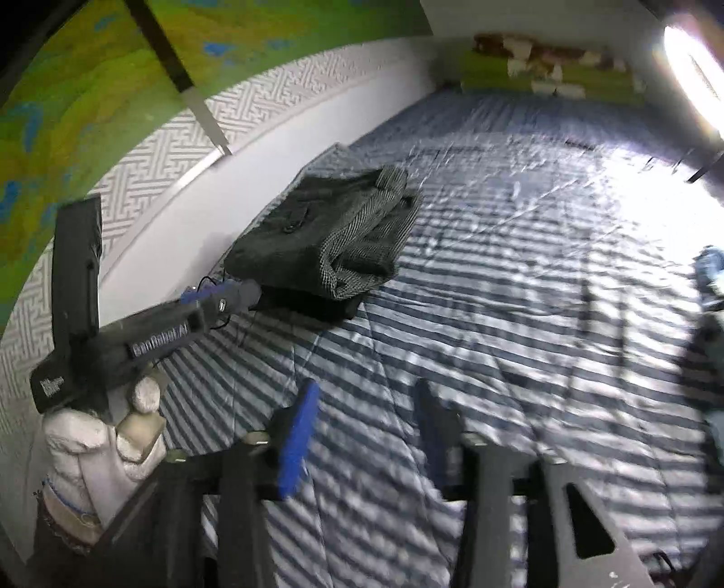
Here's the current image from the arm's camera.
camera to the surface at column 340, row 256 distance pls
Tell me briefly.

Depth: 12.1 inches.

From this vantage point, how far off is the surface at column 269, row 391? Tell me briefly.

12.5 inches or so.

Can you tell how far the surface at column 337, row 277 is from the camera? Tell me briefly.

Estimated at 11.5 inches.

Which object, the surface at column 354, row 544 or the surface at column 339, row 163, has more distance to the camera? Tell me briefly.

The surface at column 339, row 163 is further.

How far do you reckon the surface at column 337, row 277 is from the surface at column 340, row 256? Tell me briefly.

They're about 1.1 inches apart.

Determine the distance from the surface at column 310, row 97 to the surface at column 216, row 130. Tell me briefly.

That's roughly 11.9 inches.

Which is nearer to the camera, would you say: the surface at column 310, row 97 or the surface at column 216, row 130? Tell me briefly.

The surface at column 216, row 130 is closer to the camera.

